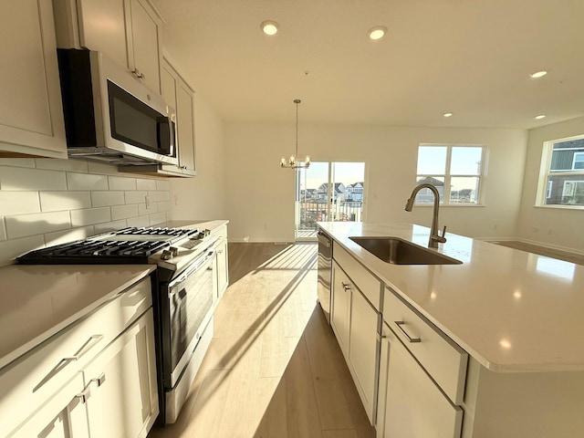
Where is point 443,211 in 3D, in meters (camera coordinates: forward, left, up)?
(5.93, -3.72, 0.19)

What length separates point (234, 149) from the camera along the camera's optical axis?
213 inches

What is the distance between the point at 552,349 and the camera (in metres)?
0.55

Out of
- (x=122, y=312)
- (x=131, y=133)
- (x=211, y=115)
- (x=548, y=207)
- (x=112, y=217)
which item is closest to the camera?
(x=122, y=312)

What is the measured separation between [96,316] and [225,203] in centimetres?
483

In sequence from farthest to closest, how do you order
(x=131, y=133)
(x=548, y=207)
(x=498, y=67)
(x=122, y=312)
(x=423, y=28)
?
(x=548, y=207) > (x=498, y=67) > (x=423, y=28) > (x=131, y=133) > (x=122, y=312)

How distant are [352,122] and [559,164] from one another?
4.58m

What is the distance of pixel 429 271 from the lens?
3.54ft

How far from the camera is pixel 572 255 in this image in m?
4.77

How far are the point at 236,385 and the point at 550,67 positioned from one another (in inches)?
187

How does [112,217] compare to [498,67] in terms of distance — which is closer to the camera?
[112,217]

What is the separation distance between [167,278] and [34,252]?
0.67 metres

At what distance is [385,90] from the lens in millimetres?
3604

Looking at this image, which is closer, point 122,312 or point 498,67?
point 122,312

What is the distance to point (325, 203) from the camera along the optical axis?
19.1 ft

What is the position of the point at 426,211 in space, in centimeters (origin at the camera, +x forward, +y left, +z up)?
(593, -329, 19)

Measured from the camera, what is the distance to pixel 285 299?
2760mm

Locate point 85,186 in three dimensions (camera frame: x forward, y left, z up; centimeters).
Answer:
(155, 133, 21)

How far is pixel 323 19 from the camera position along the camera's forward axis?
6.91 feet

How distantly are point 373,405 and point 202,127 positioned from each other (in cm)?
405

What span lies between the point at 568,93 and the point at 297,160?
4419mm

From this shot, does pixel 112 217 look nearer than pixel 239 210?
Yes

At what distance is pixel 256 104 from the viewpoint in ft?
13.9
